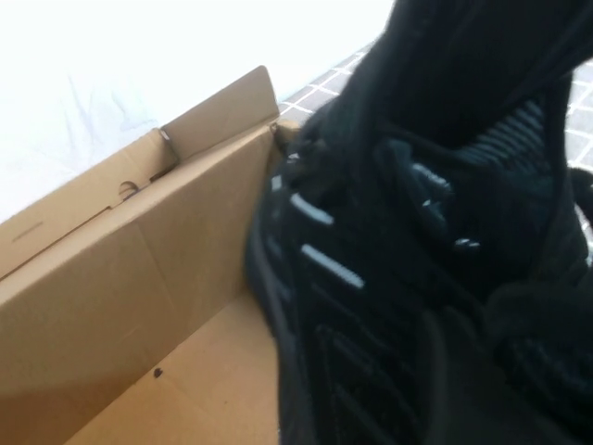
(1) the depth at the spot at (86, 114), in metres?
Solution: 0.511 metres, roughly.
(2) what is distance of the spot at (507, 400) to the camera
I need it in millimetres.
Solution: It's 78 millimetres away.
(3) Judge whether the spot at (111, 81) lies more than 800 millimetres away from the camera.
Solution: Nope.
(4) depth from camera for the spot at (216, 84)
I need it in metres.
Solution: About 0.605 metres.
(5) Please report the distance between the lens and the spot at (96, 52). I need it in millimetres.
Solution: I'd say 497 millimetres.
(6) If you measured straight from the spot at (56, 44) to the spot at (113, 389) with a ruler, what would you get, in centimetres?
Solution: The distance is about 28.5 centimetres.
